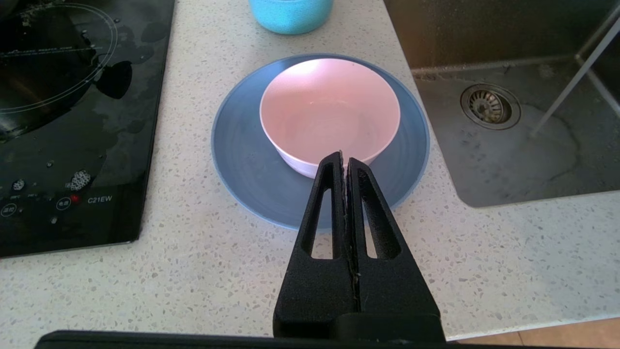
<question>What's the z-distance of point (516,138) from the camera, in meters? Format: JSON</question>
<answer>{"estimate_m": 0.565}</answer>
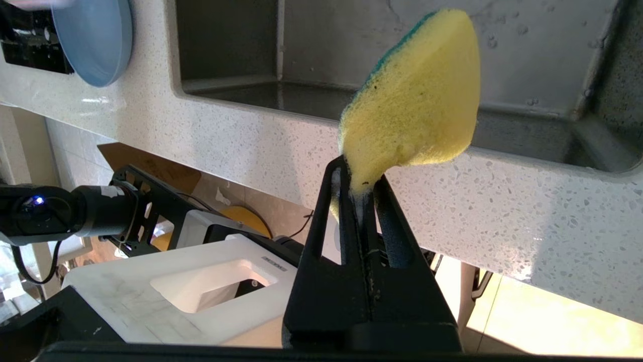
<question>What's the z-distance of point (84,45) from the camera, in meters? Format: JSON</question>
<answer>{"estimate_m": 0.524}</answer>
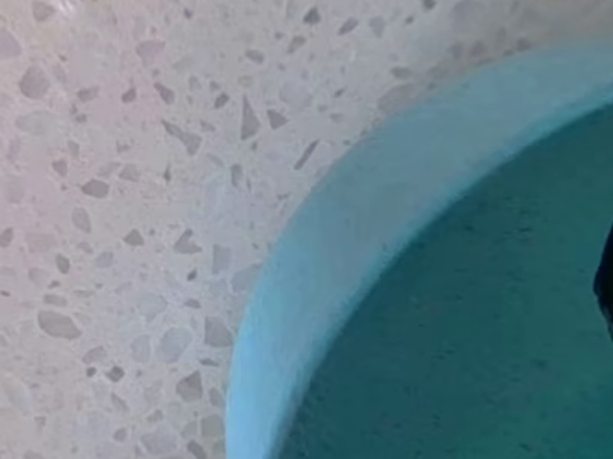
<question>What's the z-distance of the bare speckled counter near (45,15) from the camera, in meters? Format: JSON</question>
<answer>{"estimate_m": 0.132}</answer>
